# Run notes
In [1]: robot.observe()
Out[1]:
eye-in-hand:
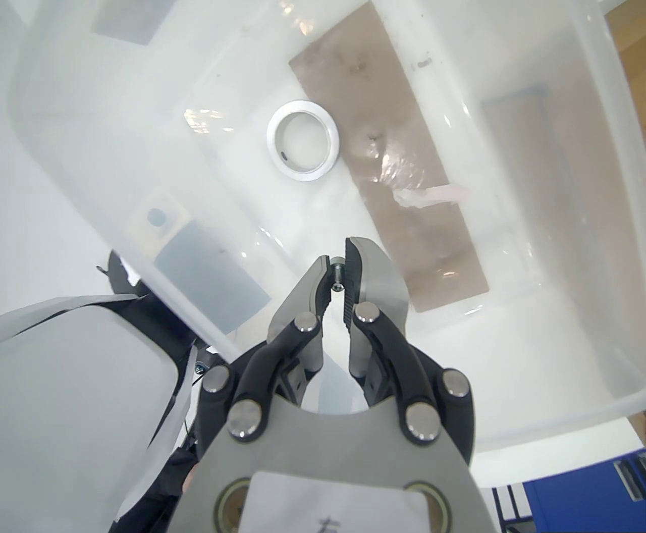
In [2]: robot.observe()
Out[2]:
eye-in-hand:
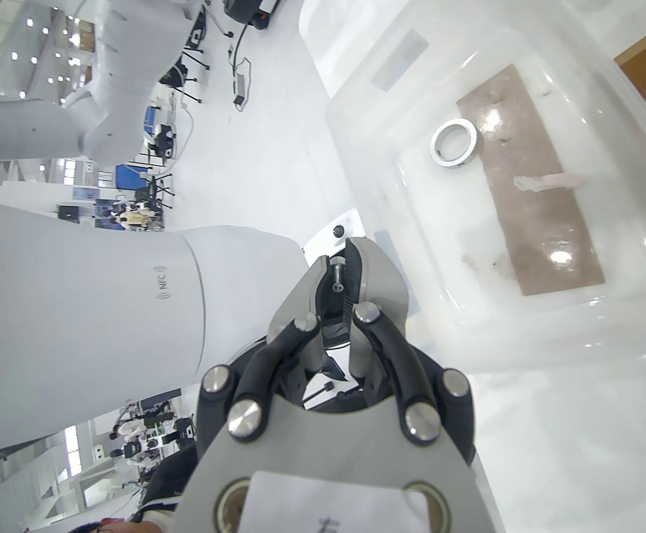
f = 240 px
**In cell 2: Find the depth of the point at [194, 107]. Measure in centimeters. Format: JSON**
{"estimate_cm": 306.3}

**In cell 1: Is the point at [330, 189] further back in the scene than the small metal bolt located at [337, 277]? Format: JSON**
{"estimate": true}

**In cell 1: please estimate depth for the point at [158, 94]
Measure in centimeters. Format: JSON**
{"estimate_cm": 16.0}

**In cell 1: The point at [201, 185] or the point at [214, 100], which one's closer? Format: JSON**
{"estimate": "point at [214, 100]"}

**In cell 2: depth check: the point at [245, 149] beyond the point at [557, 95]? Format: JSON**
{"estimate": true}

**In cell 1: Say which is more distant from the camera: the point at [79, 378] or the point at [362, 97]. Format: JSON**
{"estimate": "point at [79, 378]"}

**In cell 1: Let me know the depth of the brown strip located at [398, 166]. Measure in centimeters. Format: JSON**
{"estimate_cm": 16.7}

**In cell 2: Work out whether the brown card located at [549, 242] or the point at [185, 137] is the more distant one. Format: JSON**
{"estimate": "point at [185, 137]"}

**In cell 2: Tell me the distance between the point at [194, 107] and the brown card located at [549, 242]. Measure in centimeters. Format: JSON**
{"estimate_cm": 400.3}

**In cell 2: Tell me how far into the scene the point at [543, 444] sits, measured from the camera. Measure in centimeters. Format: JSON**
{"estimate_cm": 21.3}

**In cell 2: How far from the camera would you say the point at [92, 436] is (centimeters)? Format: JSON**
{"estimate_cm": 359.0}

